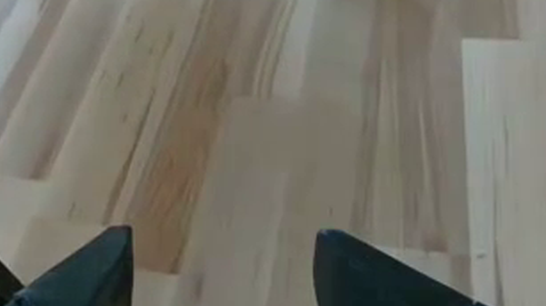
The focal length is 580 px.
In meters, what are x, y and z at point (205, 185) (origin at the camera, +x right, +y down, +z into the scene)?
(-0.037, 0.018, 0.306)

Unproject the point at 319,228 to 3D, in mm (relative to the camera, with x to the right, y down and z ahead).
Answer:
(21, 37, 289)

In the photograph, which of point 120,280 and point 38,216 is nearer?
point 120,280

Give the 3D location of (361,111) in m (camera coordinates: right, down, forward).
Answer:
(0.047, -0.023, 0.331)

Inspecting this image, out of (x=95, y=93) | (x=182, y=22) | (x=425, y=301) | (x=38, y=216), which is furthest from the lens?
(x=182, y=22)

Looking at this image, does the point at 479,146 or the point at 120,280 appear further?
the point at 479,146

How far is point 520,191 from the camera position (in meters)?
0.297

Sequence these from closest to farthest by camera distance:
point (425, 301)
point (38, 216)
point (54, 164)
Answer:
point (425, 301)
point (38, 216)
point (54, 164)

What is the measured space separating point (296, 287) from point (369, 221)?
0.049 meters

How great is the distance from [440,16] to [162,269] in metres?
0.229

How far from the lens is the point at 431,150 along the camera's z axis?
0.313 meters

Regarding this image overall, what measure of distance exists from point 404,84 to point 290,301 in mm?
145

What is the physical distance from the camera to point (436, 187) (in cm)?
29.9

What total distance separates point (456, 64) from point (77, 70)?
23.1cm

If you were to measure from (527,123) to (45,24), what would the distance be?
0.312m

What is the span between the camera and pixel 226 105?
1.111 feet

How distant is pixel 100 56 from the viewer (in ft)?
1.216

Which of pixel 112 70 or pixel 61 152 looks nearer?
pixel 61 152

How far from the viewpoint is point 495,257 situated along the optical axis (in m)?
0.277

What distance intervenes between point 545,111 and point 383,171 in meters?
0.092

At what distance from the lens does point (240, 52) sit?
1.196 feet

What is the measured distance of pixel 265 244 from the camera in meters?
0.284

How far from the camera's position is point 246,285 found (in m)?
0.272
